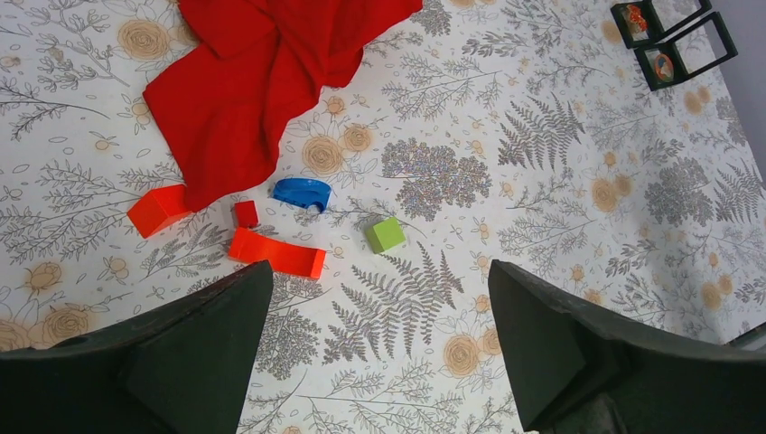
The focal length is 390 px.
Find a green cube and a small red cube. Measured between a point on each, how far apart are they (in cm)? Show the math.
Green cube: at (386, 234), depth: about 35.3 cm
Small red cube: at (246, 213), depth: about 32.0 cm
Difference in the image plane: about 11.7 cm
Depth difference = 35.3 - 32.0 = 3.3 cm
Distance = sqrt(difference in the image plane^2 + depth difference^2) = sqrt(11.7^2 + 3.3^2) = 12.2 cm
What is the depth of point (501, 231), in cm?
42.9
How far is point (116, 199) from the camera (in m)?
0.303
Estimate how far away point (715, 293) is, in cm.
54.0
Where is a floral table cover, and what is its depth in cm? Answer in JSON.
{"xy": [578, 172], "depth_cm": 49.0}
